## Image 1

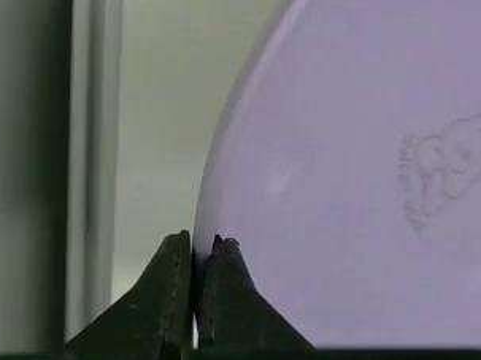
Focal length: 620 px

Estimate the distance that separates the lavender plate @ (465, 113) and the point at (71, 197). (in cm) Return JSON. {"answer_cm": 25.6}
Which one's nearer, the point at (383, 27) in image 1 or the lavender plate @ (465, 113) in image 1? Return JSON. {"answer": "point at (383, 27) in image 1"}
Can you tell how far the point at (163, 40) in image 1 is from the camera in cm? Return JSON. {"answer_cm": 31.8}
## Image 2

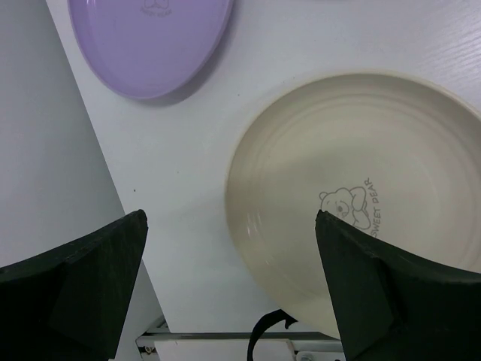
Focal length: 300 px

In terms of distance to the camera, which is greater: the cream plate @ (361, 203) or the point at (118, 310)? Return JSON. {"answer": "cream plate @ (361, 203)"}
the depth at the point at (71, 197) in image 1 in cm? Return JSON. {"answer_cm": 36.6}
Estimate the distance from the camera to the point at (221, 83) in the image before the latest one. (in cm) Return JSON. {"answer_cm": 32.1}
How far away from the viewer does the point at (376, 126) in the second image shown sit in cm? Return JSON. {"answer_cm": 20.4}
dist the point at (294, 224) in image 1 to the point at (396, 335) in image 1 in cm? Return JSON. {"answer_cm": 5.9}
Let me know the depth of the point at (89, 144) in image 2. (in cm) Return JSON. {"answer_cm": 42.9}
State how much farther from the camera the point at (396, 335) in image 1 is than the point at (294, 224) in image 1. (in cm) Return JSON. {"answer_cm": 3.2}
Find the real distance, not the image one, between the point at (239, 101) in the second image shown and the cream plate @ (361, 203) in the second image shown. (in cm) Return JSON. {"answer_cm": 12.8}
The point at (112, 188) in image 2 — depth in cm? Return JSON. {"answer_cm": 44.1}
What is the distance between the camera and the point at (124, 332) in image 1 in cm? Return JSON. {"answer_cm": 8.9}
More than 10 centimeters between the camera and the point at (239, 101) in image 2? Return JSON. {"answer": true}
